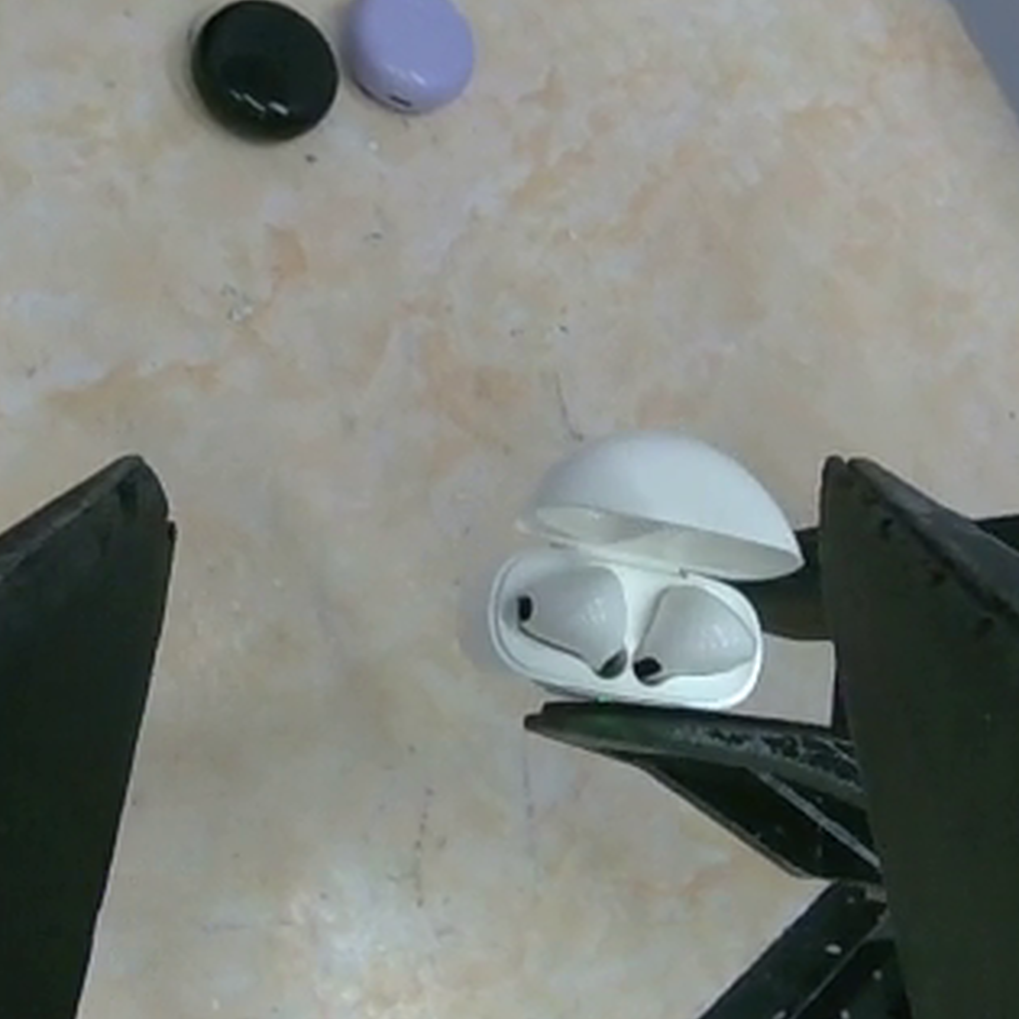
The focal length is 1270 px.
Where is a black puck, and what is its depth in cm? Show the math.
Location: (260, 53)
Opposite edges: (192, 71), (334, 71)
Size in the image = 334 - 192 = 142 px
Actual size ≈ 4.7 cm
Distance = focal length × actual size / size in the image = 1270 × 4.7 / 142 = 42.0 cm
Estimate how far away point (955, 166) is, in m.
0.614
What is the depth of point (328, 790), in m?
0.360
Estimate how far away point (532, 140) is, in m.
0.483
